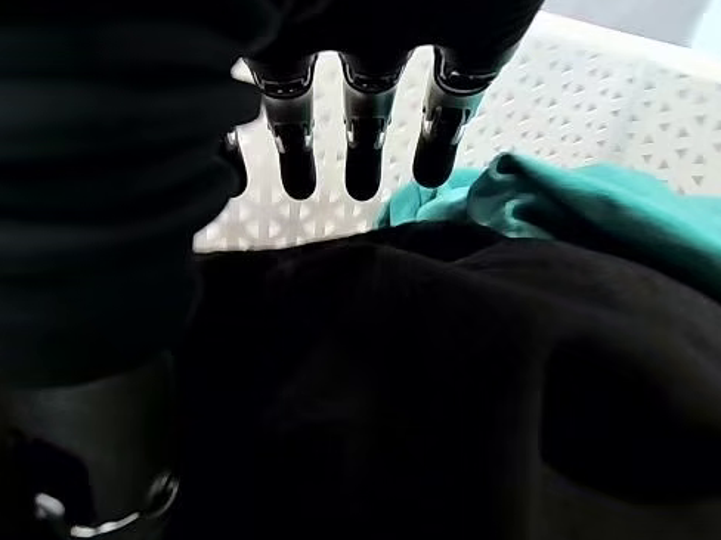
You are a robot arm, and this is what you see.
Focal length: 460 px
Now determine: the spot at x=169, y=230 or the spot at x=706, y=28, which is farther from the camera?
the spot at x=706, y=28
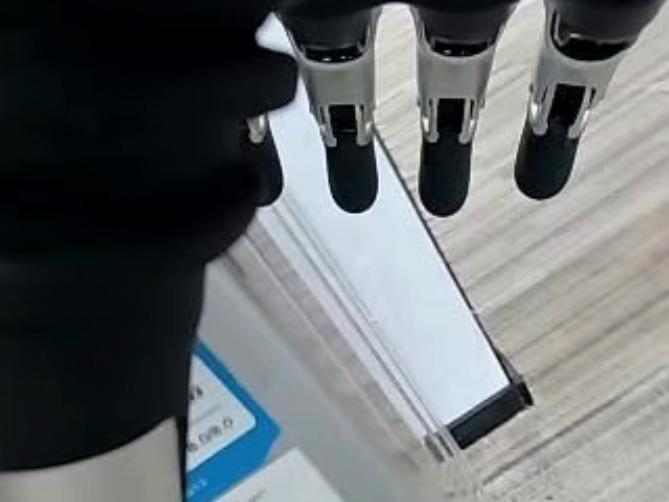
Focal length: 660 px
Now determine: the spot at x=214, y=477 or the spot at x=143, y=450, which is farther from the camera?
the spot at x=214, y=477
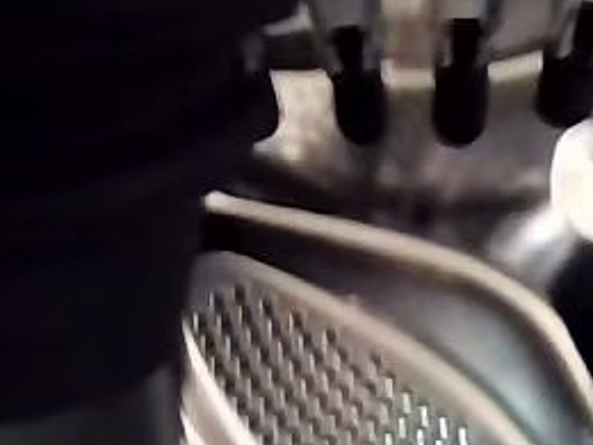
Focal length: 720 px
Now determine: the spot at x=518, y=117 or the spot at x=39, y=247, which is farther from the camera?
the spot at x=518, y=117
